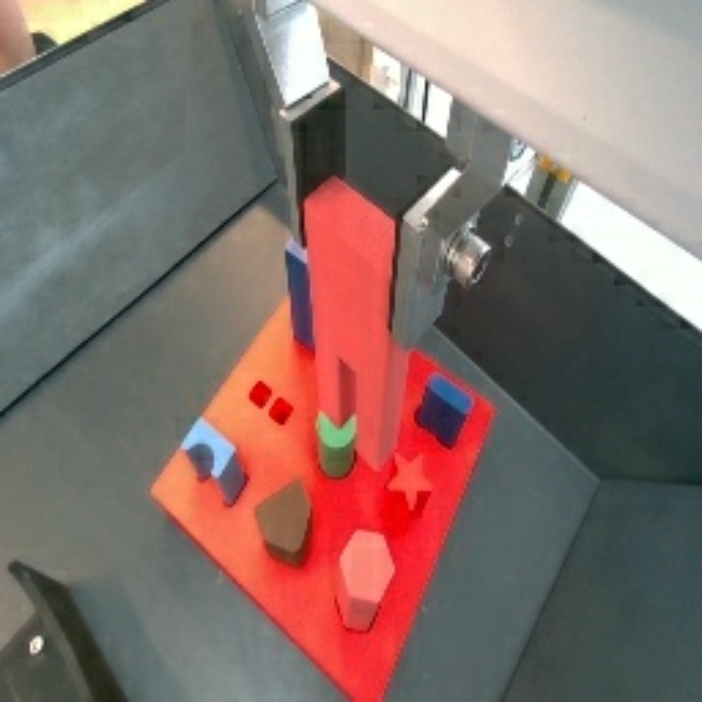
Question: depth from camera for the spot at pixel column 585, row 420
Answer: 42.5 centimeters.

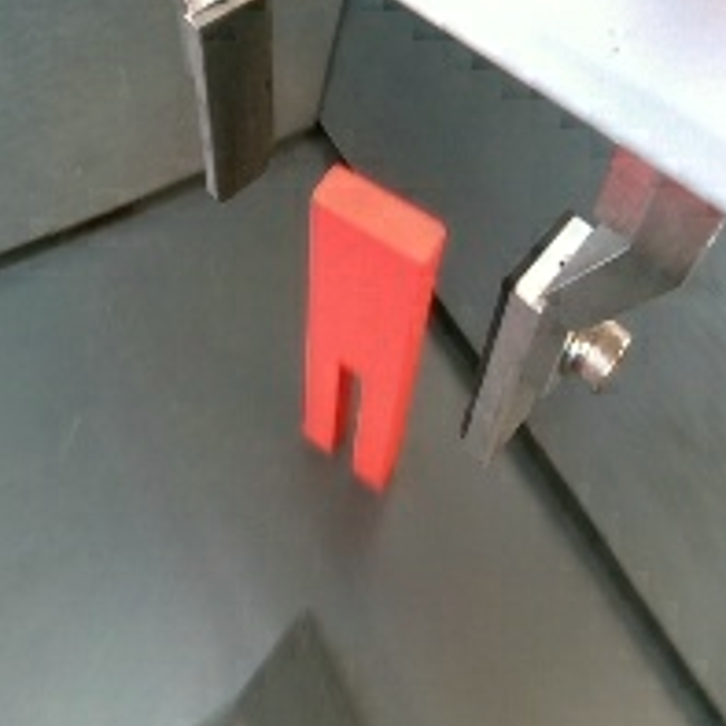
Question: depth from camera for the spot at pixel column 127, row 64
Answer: 29.8 centimeters.

